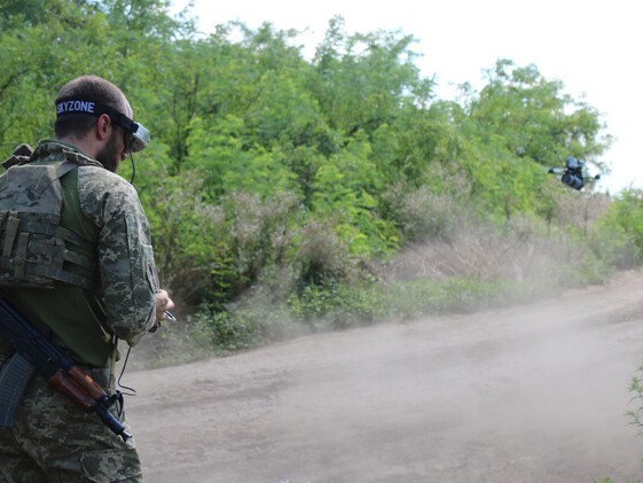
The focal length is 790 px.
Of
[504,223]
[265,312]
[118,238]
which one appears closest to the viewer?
[118,238]

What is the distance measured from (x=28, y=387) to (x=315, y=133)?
508 inches

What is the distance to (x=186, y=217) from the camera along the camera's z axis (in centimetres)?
1082

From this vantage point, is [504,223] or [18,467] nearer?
[18,467]

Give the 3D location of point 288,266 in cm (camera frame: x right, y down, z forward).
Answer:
(-48, 36, 1135)

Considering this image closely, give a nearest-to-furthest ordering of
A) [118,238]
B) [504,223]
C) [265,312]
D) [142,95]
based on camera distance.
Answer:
1. [118,238]
2. [265,312]
3. [142,95]
4. [504,223]

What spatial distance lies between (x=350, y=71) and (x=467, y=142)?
120 inches

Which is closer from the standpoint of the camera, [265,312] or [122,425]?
[122,425]

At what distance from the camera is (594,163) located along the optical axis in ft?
71.7

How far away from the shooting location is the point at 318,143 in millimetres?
15370

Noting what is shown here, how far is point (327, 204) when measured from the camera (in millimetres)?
13765

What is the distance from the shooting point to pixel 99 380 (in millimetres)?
3009

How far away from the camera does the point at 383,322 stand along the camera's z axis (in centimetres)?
1097

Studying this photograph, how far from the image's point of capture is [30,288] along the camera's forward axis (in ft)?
9.62

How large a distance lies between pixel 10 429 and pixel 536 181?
17.3 m

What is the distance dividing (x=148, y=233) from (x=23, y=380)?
0.71 m

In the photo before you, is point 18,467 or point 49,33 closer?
point 18,467

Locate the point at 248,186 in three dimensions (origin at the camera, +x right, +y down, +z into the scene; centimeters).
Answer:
(-115, -86, 1235)

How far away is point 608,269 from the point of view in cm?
1513

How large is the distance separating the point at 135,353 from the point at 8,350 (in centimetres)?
644

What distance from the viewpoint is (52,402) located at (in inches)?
114

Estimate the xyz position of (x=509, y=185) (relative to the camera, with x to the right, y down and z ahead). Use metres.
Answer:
(4.16, -1.24, 17.60)

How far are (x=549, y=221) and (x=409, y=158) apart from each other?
3.23m
